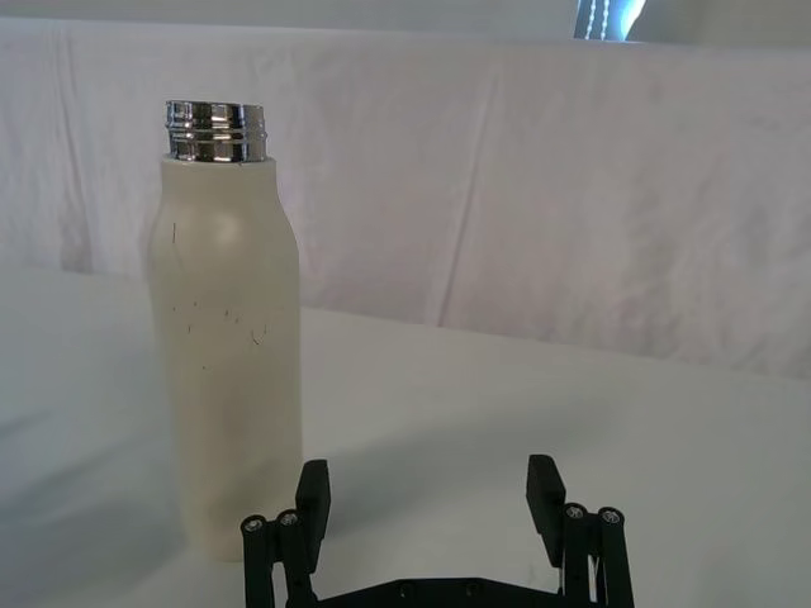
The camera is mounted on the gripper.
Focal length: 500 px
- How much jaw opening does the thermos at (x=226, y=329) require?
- It's about 6.2 centimeters across.
